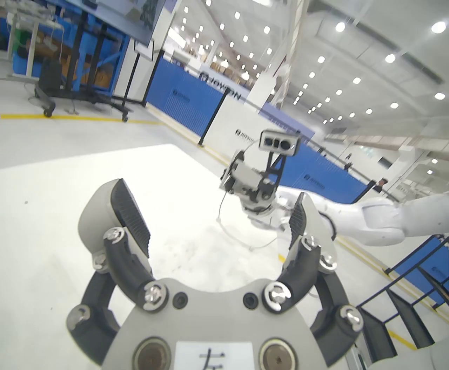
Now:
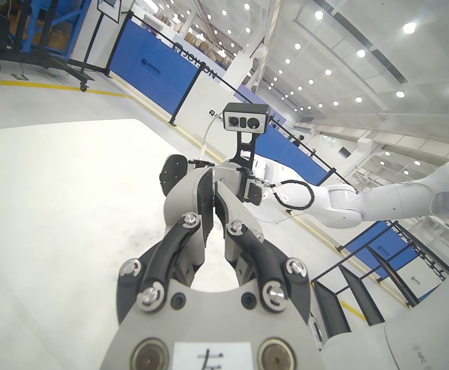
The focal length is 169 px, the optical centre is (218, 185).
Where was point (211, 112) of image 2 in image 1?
[237, 131]
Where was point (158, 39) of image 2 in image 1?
[186, 71]
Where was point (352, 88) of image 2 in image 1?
[385, 95]
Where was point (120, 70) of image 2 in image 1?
[155, 101]
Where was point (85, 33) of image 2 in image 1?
[125, 71]
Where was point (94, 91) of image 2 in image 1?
[134, 121]
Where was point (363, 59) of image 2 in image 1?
[393, 64]
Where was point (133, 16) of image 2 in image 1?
[164, 54]
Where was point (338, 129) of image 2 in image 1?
[374, 138]
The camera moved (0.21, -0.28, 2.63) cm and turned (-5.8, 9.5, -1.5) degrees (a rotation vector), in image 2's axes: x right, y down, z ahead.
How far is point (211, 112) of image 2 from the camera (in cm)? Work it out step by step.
Same point in image 1: (237, 131)
Lens distortion: small
With the camera's turn undone = (237, 131) rotated by (5.8, -9.5, 1.5) degrees = (211, 112)
Parallax in x = 211 - 211 = 0 px, too small to triangulate
Depth by eye ≈ 303.5 cm
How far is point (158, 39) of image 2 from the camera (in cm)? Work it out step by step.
Same point in image 1: (186, 71)
Lens distortion: too large to triangulate
Depth by eye ≈ 270.2 cm
